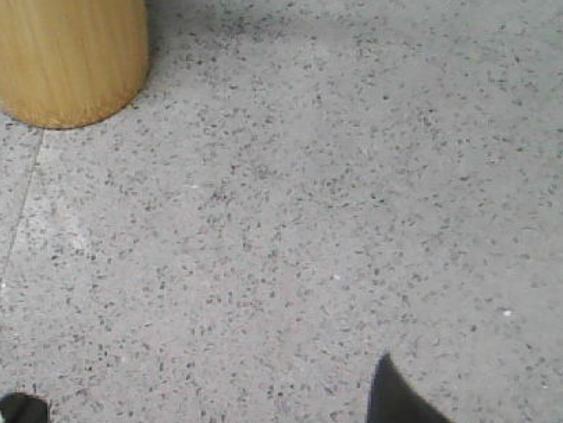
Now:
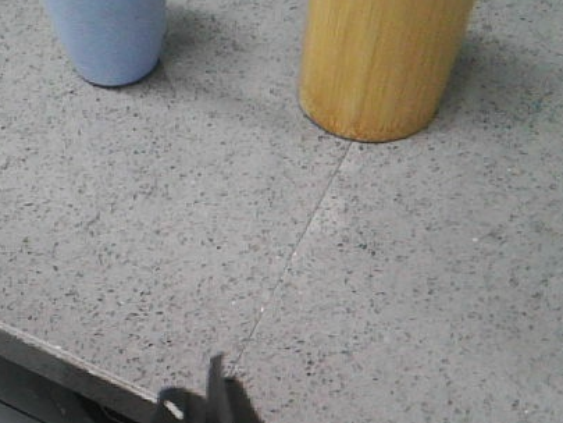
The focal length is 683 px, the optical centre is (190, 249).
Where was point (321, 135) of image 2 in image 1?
[9, 123]
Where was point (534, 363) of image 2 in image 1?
[282, 336]
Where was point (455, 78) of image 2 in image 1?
[147, 13]
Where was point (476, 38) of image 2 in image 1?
out of view
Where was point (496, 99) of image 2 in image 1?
[196, 28]
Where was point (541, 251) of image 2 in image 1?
[269, 200]
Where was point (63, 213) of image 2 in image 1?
out of view
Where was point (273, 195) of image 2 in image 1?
out of view
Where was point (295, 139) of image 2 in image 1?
out of view
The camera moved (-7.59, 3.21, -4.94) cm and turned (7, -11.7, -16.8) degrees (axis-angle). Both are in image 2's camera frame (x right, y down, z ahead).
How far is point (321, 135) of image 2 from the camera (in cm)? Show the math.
Same point in image 1: (9, 123)
Lens distortion: small
Without the rotation = (9, 123) rotated by (-7, 11.7, 16.8) degrees = (182, 184)
Shift in x = 182 - 321 = -139 px
Pixels from centre = 182 - 190 = -8 px
Depth = (focal length · move right - pixels from centre · move ahead) / shift = (683 · (-7.59) - (-8) · (-4.94)) / (-139) = (-5183.97 - 39.52) / (-139) = -5223.49 / (-139) = 37.6 cm
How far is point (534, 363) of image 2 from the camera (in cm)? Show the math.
Same point in image 1: (282, 336)
Lens distortion: small
Without the rotation = (282, 336) rotated by (-7, 11.7, 16.8) degrees = (388, 474)
Shift in x = 388 - 534 = -146 px
Pixels from centre = 388 - 190 = 198 px
Depth = (focal length · move right - pixels from centre · move ahead) / shift = (683 · (-7.59) - 198 · (-4.94)) / (-146) = (-5183.97 - (-978.12)) / (-146) = -4205.85 / (-146) = 28.8 cm
